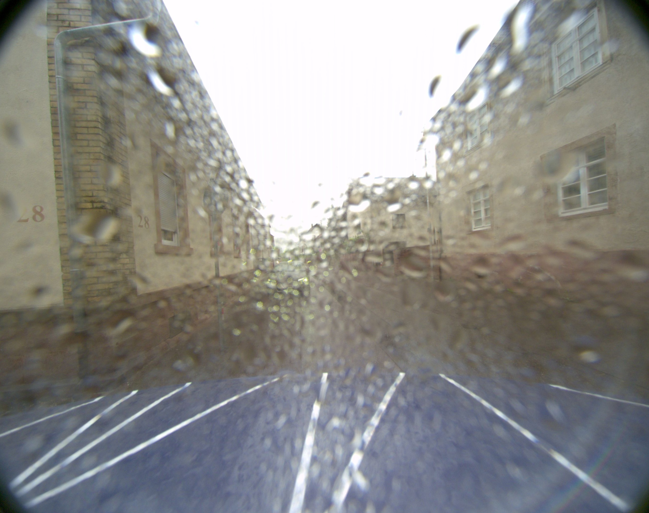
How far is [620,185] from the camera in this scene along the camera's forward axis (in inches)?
173

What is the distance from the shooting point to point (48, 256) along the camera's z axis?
2.82m

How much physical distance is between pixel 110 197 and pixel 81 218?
0.48 meters

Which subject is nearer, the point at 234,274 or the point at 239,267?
the point at 234,274

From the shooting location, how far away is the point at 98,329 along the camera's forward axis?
9.14 ft

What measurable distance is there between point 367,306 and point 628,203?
19.4 feet

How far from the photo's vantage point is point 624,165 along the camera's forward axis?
14.3 feet

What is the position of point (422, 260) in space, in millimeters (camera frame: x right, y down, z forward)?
(4960, 96, 11700)

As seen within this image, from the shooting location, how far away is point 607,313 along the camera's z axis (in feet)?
15.5

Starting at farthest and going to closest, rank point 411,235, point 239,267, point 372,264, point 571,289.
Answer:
1. point 411,235
2. point 372,264
3. point 239,267
4. point 571,289

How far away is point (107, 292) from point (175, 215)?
263 centimetres

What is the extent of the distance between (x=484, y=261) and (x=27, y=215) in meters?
10.3

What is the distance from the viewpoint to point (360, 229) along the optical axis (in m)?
24.1

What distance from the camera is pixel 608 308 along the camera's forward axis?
184 inches

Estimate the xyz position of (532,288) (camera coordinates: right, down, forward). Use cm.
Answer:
(559, 79, 616)

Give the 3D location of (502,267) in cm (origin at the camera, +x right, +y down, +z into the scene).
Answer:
(548, 26, 707)

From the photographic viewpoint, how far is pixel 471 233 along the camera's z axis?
848cm

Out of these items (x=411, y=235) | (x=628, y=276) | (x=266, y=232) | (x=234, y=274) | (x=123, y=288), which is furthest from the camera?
(x=266, y=232)

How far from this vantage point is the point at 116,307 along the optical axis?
310 centimetres

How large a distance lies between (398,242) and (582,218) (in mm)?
16308

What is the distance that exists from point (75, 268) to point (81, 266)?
6 centimetres

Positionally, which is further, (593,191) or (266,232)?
(266,232)

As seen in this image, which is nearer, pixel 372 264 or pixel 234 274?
pixel 234 274
